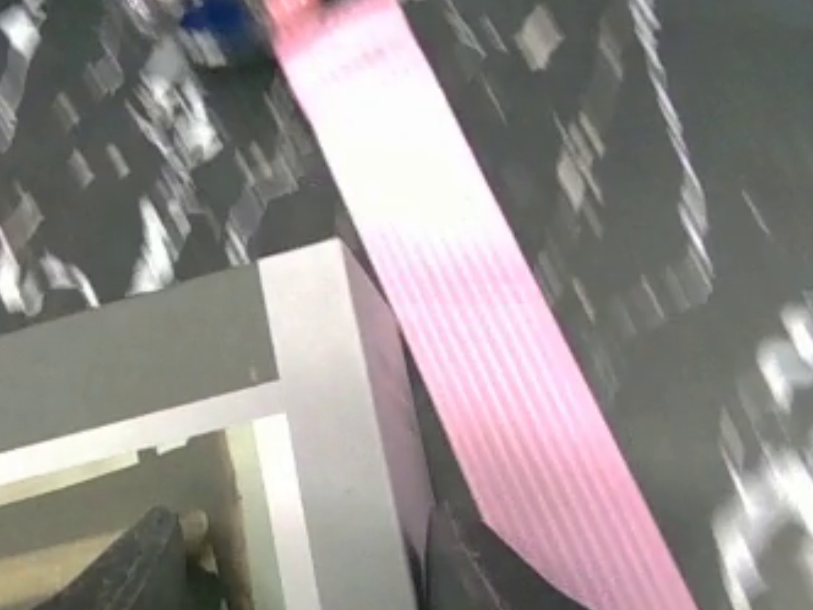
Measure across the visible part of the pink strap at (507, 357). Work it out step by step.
Real span: about 2.5 cm
Edge pixels: (431, 396), (560, 332)
Span in the image = sqrt((560 - 431)^2 + (396 - 332)^2) = 144 px
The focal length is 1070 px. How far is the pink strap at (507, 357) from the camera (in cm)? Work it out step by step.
Depth = focal length * real span / span in the image = 1070 * 2.5 / 144 = 18.6 cm
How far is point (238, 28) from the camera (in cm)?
20.2
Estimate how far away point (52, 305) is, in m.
0.22
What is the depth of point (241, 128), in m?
0.21
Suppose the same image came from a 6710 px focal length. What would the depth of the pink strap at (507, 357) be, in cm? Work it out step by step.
Depth = focal length * real span / span in the image = 6710 * 2.5 / 144 = 116.5 cm
